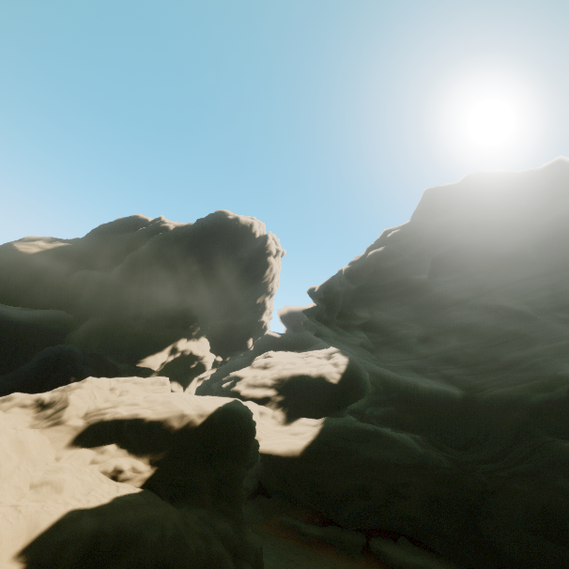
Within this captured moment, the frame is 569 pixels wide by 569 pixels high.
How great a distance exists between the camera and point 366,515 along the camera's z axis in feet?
63.1

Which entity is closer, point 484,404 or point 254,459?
point 254,459

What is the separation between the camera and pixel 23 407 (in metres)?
11.2

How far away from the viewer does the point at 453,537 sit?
17.4 meters

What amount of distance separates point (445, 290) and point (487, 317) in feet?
10.3

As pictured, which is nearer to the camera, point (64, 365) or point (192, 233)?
point (64, 365)

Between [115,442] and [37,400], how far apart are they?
13.4 feet

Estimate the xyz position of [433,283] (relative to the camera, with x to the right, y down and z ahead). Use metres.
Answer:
(5.69, -0.04, 11.62)

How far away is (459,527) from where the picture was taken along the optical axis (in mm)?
17486

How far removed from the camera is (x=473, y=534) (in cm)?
1741

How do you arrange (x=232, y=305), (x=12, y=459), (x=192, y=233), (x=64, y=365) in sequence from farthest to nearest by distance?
(x=232, y=305) → (x=192, y=233) → (x=64, y=365) → (x=12, y=459)

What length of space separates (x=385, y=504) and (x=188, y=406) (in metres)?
15.2

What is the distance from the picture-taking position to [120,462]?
378 inches

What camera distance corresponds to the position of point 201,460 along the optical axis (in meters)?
10.8

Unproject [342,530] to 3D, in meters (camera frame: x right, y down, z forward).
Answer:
(3.68, 15.76, 19.33)

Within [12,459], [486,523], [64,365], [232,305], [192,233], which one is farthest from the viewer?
[232,305]

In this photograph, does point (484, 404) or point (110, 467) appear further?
point (484, 404)

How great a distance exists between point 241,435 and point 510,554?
1654cm

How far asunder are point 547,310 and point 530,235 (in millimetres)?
4481

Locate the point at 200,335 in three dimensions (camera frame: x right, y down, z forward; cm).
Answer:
(-1077, 657, 3816)

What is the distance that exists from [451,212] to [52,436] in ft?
56.9

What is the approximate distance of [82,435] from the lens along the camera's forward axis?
34.3 ft

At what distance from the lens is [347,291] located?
12538mm
